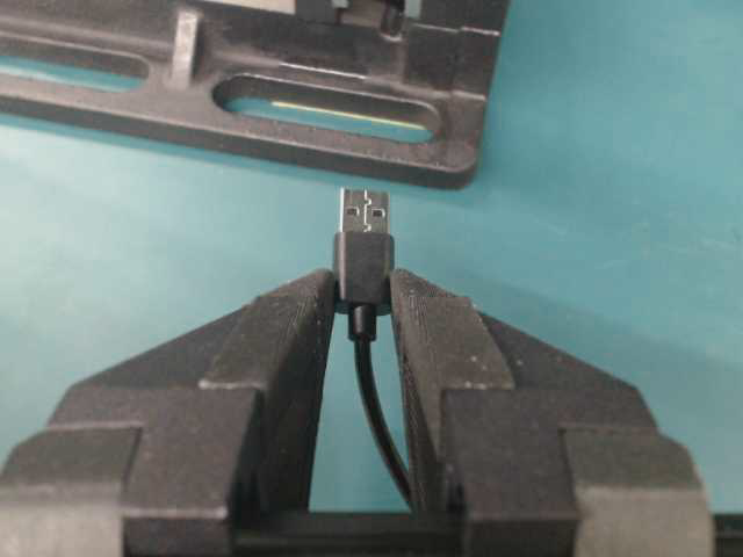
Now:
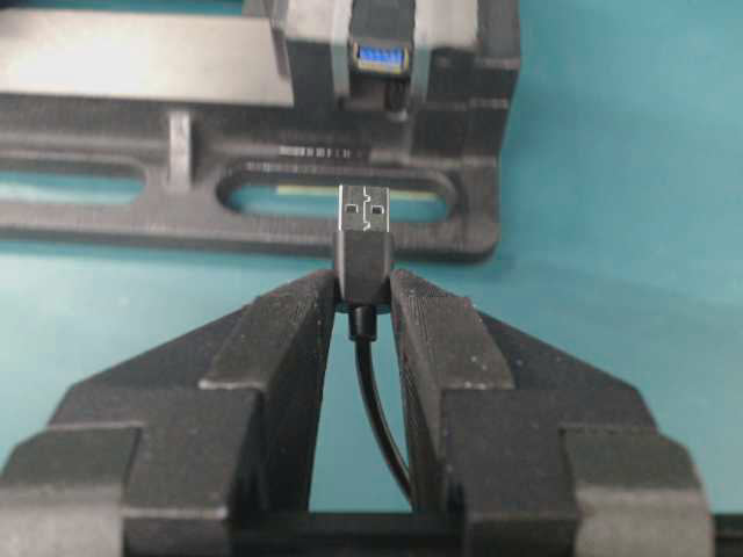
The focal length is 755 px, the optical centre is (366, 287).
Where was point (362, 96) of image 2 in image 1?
[360, 13]
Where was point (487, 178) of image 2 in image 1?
[474, 112]
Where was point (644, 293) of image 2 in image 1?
[610, 233]
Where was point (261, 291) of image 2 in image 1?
[242, 187]
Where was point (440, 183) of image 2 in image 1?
[427, 110]
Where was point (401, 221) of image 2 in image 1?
[382, 137]
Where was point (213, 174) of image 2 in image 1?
[212, 77]
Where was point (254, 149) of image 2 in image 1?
[255, 58]
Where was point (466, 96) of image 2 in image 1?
[457, 22]
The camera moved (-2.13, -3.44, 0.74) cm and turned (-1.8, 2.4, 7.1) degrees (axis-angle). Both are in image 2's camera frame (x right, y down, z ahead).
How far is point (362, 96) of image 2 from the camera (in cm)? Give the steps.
In image 1: (360, 13)
Lens distortion: small
With the camera's turn undone = (360, 13) rotated by (1.8, -2.4, -7.1) degrees = (292, -10)
Parallax in y = -10 − 96 = -106 px
Pixels from centre = -10 − 287 = -297 px
Depth = (focal length × move down − pixels from centre × move ahead) / parallax = (755 × (-3.44) − (-297) × 0.74) / (-106) = (-2597.2 − (-219.78)) / (-106) = -2377.42 / (-106) = 22.4 cm
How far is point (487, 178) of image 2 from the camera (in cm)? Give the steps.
In image 1: (474, 112)
Lens distortion: small
With the camera's turn undone = (474, 112) rotated by (1.8, -2.4, -7.1) degrees = (419, 78)
Parallax in y = 78 − 178 = -100 px
Pixels from centre = 78 − 287 = -209 px
Depth = (focal length × move down − pixels from centre × move ahead) / parallax = (755 × (-3.44) − (-209) × 0.74) / (-100) = (-2597.2 − (-154.66)) / (-100) = -2442.54 / (-100) = 24.4 cm
